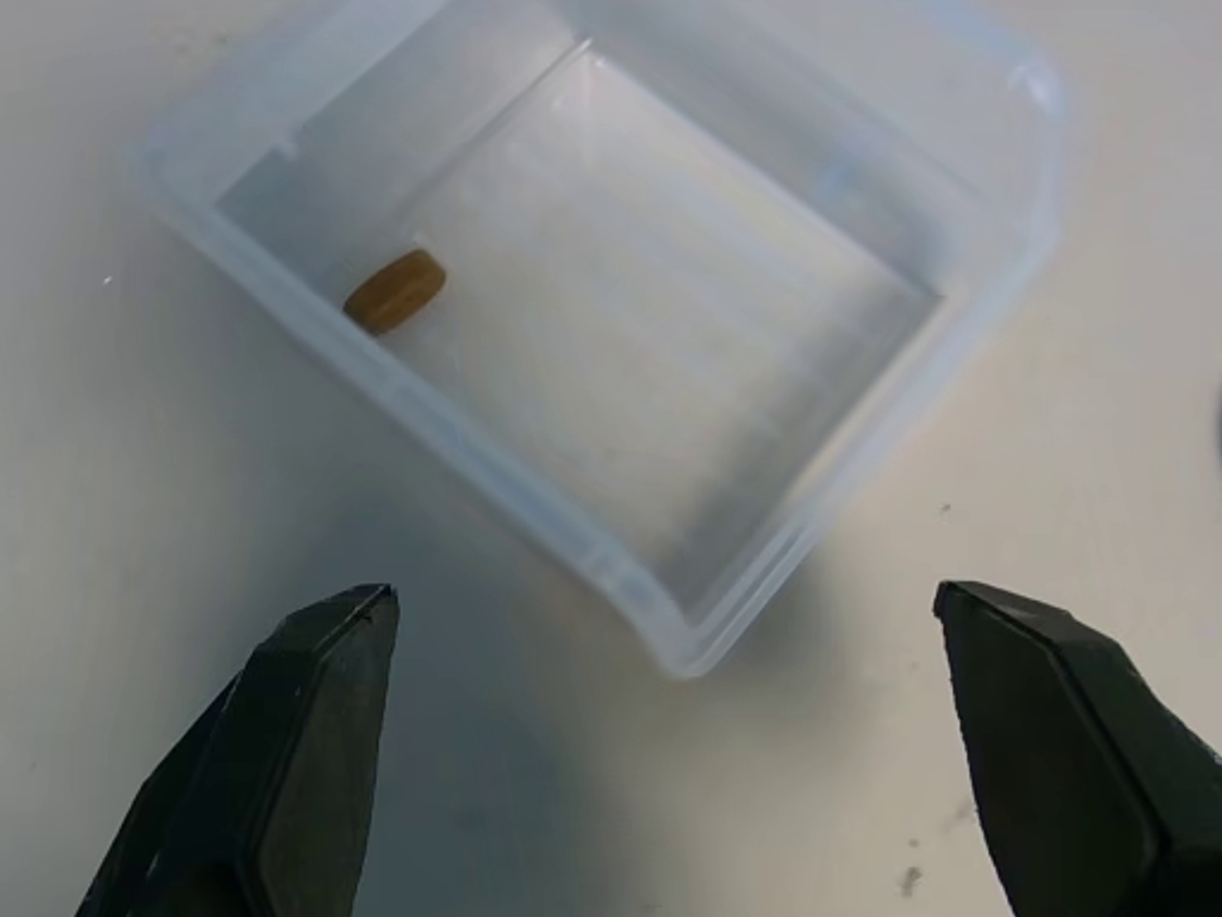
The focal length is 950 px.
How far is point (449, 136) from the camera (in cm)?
18.1
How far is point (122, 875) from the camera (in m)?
0.075
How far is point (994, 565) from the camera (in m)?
0.159
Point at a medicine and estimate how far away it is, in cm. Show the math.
Pixel: (408, 282)
Opposite edges: (358, 324), (434, 263)
Span in pixels = sqrt((434 - 358)^2 + (324 - 263)^2) = 97 px
Actual span ≈ 1.7 cm
Distance from the camera = focal length * actual span / span in pixels = 950 * 1.7 / 97 = 16.6 cm
